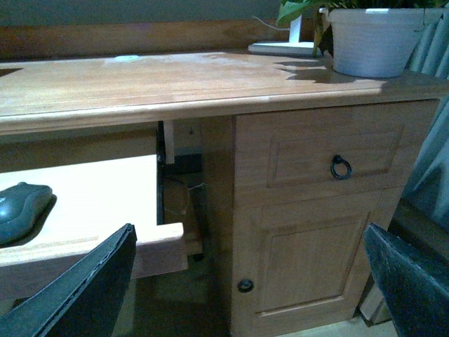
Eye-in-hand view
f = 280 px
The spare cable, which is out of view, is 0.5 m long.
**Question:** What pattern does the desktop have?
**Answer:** The desktop has a wood grain pattern.

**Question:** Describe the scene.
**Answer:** A wooden desk has a white pull-out shelf on the left with a computer mouse on it, and wooden panels with round dark pulls on the right. A potted plant and a white stand sit on the desktop. Dark gripper fingers show at the lower edges of the view.

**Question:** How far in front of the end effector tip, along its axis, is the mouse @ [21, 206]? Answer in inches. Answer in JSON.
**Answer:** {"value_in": 5.3}

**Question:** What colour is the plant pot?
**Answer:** The plant pot is white.

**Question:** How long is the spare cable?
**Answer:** 0.5 m

